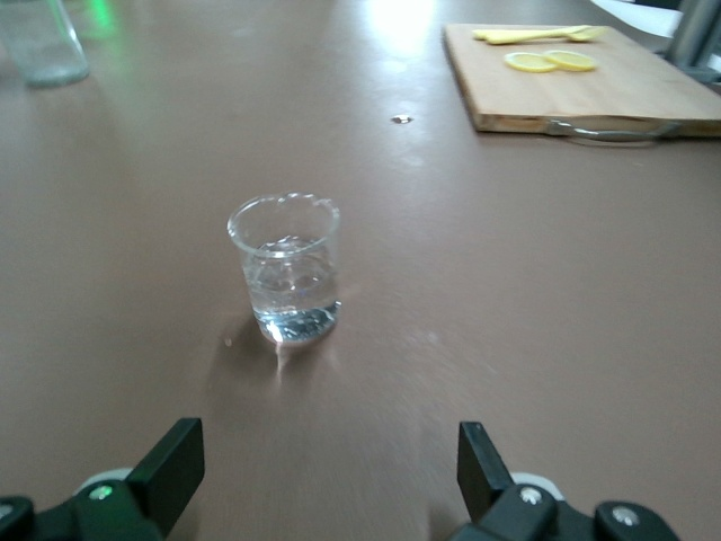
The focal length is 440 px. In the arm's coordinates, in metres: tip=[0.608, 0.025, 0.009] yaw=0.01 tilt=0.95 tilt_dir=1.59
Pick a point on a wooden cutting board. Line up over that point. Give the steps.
Wooden cutting board: pixel (587, 95)
Spot straight below the gripper: (336, 447)
Offset right in the image ≈ 0.230 m
Offset up in the image ≈ 0.338 m
Image right, in the arm's axes = (cos(yaw), sin(yaw)) = (cos(0.01), sin(0.01)) = (1.000, 0.010)
Image up, in the arm's axes = (-sin(yaw), cos(yaw)) = (-0.010, 1.000)
Move = offset right × image right + offset up × image up = 0.230 × (1.000, 0.010) + 0.338 × (-0.010, 1.000) = (0.227, 0.340) m
Goal = tip + move = (0.608, 0.025) + (0.227, 0.340) = (0.835, 0.365) m
Length of the move = √(0.227² + 0.340²) = 0.409 m
Lined up to begin with (within 0.02 m)? 0.409 ≥ 0.02, so no
